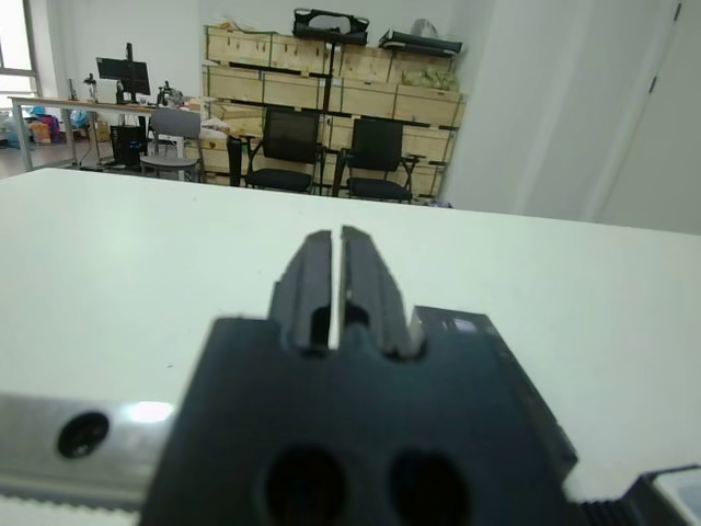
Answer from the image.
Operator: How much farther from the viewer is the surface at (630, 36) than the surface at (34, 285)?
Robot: approximately 163.9cm
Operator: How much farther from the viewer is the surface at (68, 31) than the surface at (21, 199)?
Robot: approximately 259.6cm
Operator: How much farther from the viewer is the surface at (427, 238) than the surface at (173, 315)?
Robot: approximately 23.2cm
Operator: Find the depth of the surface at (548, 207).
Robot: approximately 233.5cm
